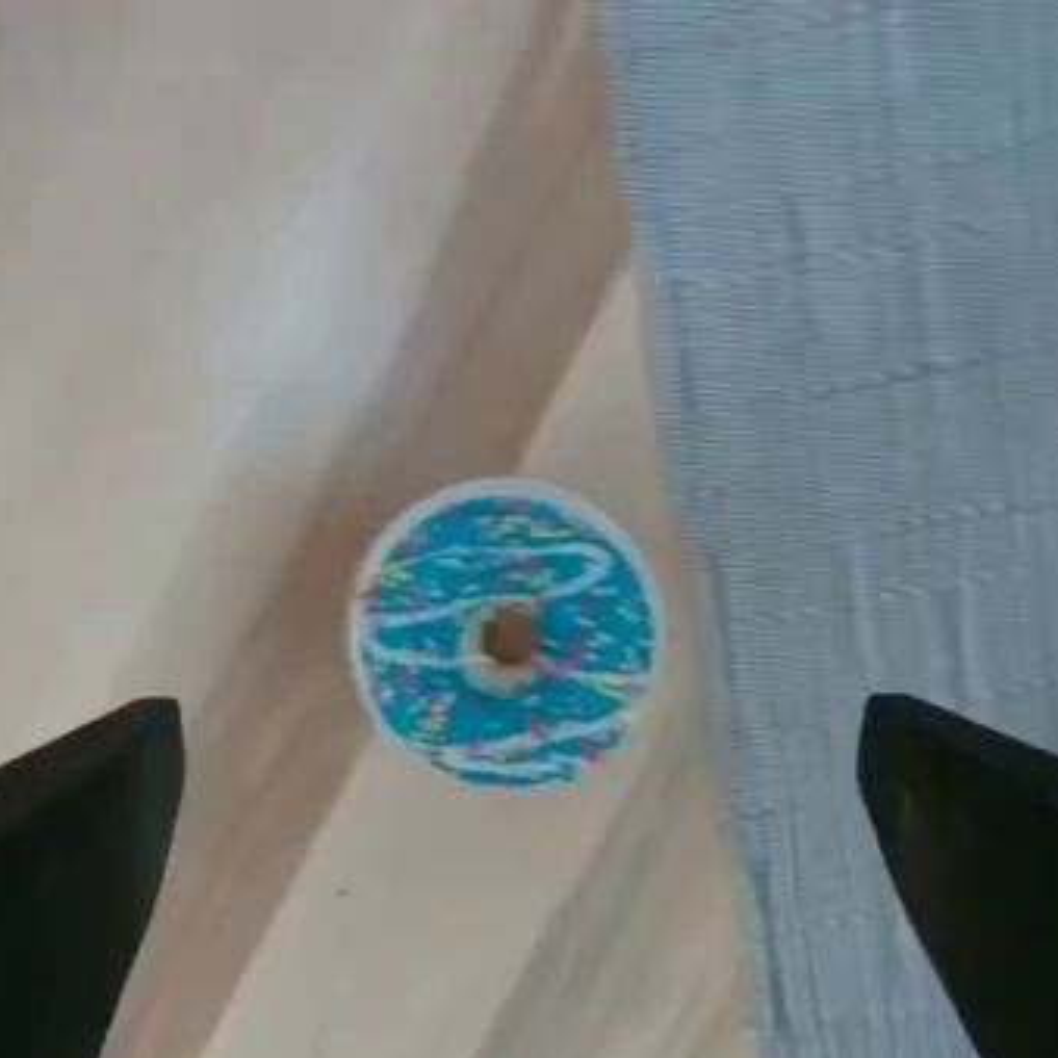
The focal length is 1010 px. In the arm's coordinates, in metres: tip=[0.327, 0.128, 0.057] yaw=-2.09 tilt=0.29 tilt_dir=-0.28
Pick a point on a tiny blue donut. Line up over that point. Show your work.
Tiny blue donut: at (504, 635)
Spot straight below the gripper: (527, 672)
Gap right in the picture ~ -0.003 m
Gap up in the picture ~ 0.006 m
Picture right, in the arm's axes = (cos(yaw), sin(yaw)) = (cos(-2.09), sin(-2.09)) = (-0.496, -0.868)
Picture up, in the arm's axes = (-sin(yaw), cos(yaw)) = (0.868, -0.496)
Move = gap right * picture right + gap up * picture up = -0.003 * (-0.496, -0.868) + 0.006 * (0.868, -0.496) = (0.007, 0.000) m
New position = tip + move = (0.327, 0.128) + (0.007, 0.000) = (0.334, 0.128) m
Distance to move = sqrt(0.007**2 + 0.000**2) = 0.007 m
Lined up before moving (within 0.02 m)? 0.007 < 0.02, so yes
